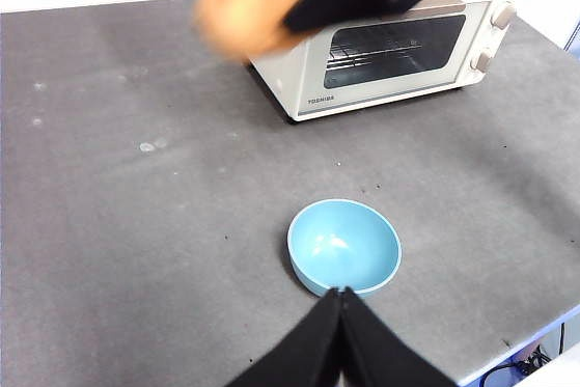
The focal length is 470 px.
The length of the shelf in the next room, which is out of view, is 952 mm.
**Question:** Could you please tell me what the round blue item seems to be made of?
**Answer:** Smooth plastic or glazed ceramic

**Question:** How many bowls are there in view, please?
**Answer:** One bowl

**Question:** What's the planar correction from the current tool axis to the spot near [250, 11]?
**Answer:** left: 49 mm and up: 81 mm

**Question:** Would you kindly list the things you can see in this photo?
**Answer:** I can see a light blue bowl, a white toaster oven, a grey surface, some dark cables, a blurry orange and black object, and dark gripper fingers.

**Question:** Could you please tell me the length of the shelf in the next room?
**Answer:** The shelf in the next room is 952 mm long.

